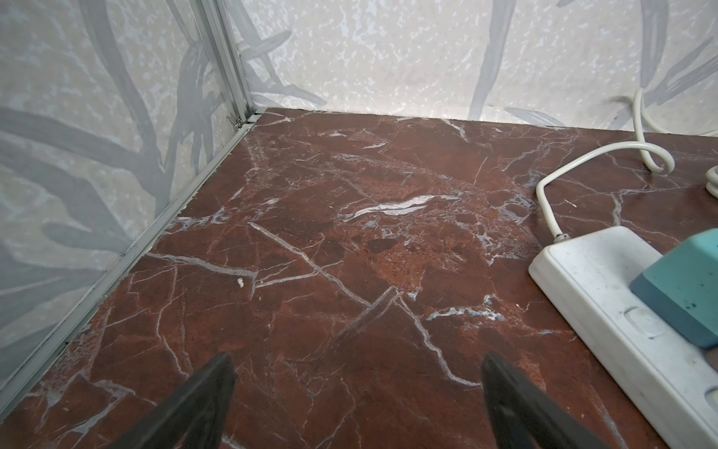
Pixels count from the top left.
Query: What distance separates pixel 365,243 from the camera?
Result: It's roughly 0.230 meters from the lens.
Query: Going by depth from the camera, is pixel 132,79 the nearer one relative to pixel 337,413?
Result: No
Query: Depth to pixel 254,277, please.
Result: Looks like 0.208 meters.
